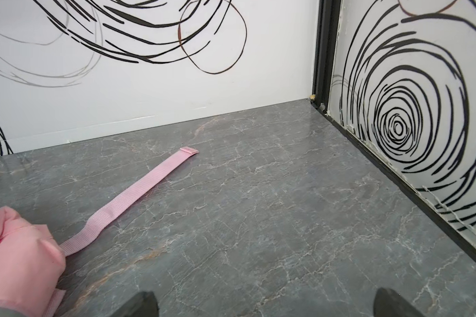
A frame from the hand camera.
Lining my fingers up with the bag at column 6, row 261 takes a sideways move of 7.7 in left.
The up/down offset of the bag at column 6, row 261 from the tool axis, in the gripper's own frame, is 1.9 in down.
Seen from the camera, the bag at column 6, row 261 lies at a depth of 6.9 in.
